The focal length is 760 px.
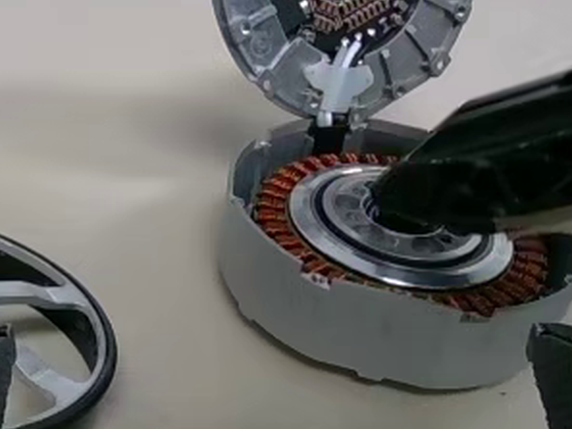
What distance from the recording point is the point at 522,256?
19.9 centimetres

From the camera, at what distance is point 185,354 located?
0.179m

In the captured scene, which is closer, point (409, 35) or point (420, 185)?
point (420, 185)

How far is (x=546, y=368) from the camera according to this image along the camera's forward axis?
0.103 meters

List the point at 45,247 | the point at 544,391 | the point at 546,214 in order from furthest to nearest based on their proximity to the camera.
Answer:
the point at 45,247
the point at 546,214
the point at 544,391

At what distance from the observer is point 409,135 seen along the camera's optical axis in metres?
0.238

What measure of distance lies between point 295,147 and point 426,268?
0.063 metres

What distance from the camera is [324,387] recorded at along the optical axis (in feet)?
0.585

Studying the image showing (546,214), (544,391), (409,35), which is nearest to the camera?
(544,391)

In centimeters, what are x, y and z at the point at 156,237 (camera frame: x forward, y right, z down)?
(21.7, -3.7, 0.7)

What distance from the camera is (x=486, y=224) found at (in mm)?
178

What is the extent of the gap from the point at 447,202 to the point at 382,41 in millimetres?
80

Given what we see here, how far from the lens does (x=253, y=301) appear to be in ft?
0.611

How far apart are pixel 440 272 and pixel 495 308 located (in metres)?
0.016

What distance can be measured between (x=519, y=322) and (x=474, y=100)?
51mm

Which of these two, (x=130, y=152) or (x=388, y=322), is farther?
(x=130, y=152)

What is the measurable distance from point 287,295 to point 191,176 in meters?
0.086

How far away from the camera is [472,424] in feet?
0.581

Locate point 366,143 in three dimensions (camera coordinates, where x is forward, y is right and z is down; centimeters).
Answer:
(24.2, 2.4, -2.1)

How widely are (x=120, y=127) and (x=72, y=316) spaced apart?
0.369 feet

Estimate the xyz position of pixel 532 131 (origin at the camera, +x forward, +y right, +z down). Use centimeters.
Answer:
(16.0, 4.9, -1.6)

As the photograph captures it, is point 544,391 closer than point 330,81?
Yes

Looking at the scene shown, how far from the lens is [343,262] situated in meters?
0.183
